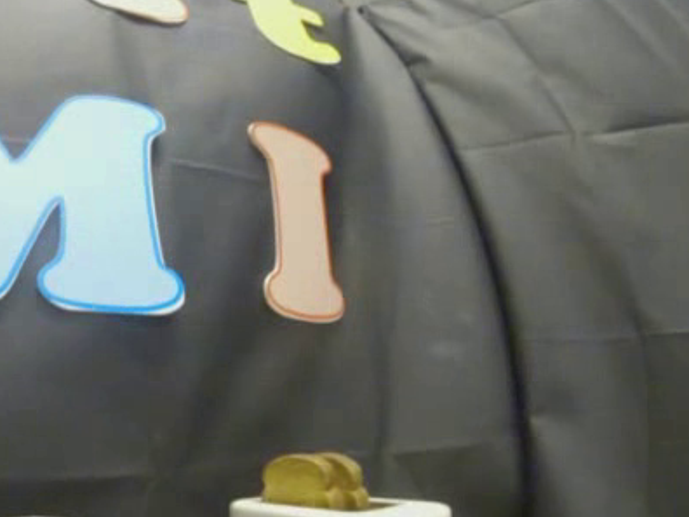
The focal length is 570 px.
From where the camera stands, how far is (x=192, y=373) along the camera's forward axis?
57.0 cm

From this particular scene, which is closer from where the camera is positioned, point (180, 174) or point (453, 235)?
point (180, 174)

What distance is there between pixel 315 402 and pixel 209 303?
0.192 m

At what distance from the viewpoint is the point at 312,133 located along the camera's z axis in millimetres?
902

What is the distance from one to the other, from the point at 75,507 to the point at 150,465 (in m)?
0.093

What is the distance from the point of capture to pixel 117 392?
1.654 ft

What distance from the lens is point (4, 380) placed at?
43.5 cm

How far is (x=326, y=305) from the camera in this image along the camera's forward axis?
75.1cm

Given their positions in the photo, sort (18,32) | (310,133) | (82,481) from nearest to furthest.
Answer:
(82,481)
(18,32)
(310,133)

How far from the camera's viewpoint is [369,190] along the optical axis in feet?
3.053

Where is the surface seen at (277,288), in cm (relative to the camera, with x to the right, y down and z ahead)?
(-8.7, 4.4, 70.9)

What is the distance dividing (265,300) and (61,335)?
262 millimetres

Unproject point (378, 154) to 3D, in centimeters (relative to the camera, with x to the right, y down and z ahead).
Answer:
(7.7, -20.8, 100.1)

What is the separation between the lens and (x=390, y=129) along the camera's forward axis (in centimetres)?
107.6

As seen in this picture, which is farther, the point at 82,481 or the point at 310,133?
the point at 310,133

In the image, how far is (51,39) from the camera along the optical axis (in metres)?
0.675

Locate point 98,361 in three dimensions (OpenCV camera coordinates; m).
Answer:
(-0.245, 0.115, 0.504)

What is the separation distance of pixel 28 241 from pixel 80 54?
360 mm

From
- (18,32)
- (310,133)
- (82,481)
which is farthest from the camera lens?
(310,133)

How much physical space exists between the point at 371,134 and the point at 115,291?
63.3cm

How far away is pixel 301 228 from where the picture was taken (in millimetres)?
780

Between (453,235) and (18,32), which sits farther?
(453,235)

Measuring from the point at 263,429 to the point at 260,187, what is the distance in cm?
36.1
